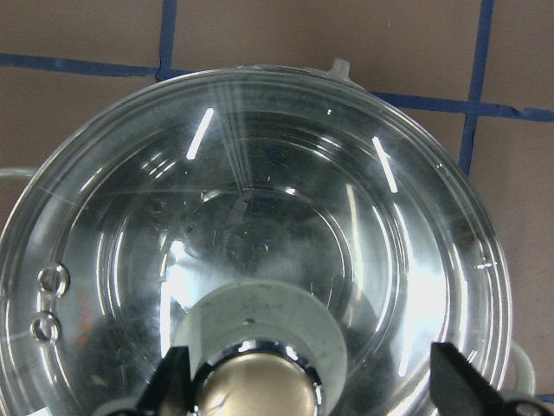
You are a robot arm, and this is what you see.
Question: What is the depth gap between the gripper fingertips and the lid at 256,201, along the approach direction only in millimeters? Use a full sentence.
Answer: The gripper's remaining advance to be level with the lid at 256,201 is 91 millimetres.

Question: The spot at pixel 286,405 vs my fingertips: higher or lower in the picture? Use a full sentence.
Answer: The spot at pixel 286,405 is lower in the picture.

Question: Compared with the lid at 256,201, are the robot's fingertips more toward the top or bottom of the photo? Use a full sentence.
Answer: The robot's fingertips are closer to the bottom edge than the lid at 256,201.

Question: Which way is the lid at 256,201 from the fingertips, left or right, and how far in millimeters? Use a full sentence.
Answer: Measured left/right from the fingertips, the lid at 256,201 sits 26 millimetres to the left.

